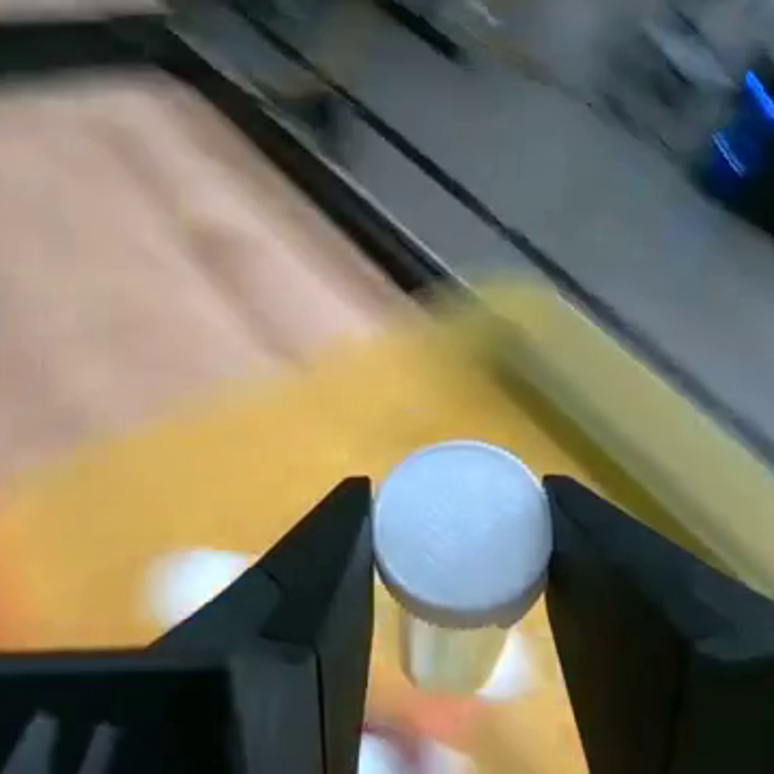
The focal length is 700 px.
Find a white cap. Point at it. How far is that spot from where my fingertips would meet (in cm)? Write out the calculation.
Where the fingertips would meet: pixel (464, 507), depth ≈ 10.9 cm
White cap: pixel (463, 525), depth ≈ 9.6 cm
Ahead = object depth - fingertip depth = 9.6 - 10.9 = -1.3 cm
Right of the fingertips ≈ -0.1 cm
Down from the fingertips ≈ 0.0 cm
Total distance = sqrt(ahead^2 + right^2 + down^2) = sqrt((-1.3)^2 + (-0.1)^2 + 0.0^2) = 1.3 cm
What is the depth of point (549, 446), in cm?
35.5
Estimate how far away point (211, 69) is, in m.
0.53
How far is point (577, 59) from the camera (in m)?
3.19
